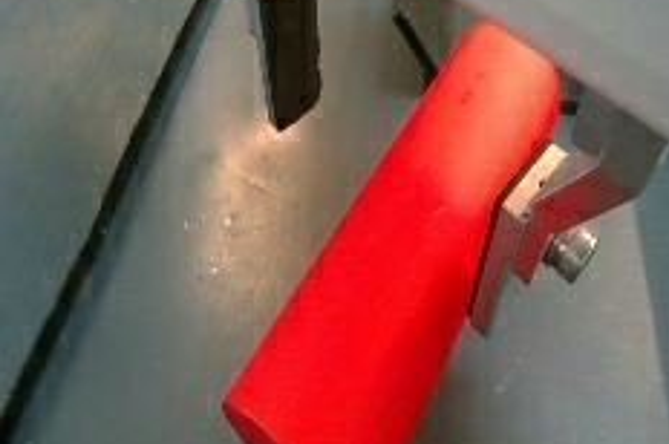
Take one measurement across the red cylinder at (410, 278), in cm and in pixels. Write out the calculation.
Real span ≈ 4.4 cm
Edges: (329, 241), (465, 303)
Span in the image = √((465 − 329)² + (303 − 241)²) = 149 px
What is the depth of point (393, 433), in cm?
12.0
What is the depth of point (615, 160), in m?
0.087
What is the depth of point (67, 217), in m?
0.184
